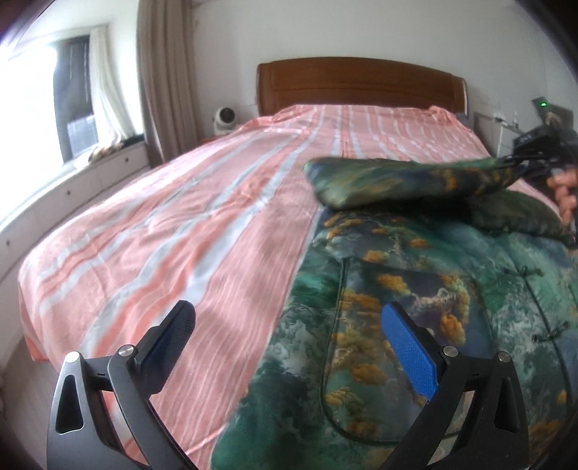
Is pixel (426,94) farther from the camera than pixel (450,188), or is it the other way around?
pixel (426,94)

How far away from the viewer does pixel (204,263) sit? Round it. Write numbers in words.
twenty-four centimetres

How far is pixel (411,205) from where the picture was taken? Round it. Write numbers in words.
twenty-six centimetres

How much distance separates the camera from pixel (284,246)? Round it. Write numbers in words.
twenty-five centimetres

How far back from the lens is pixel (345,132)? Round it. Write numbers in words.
ninety-eight centimetres

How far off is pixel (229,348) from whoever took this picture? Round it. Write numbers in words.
fifteen centimetres

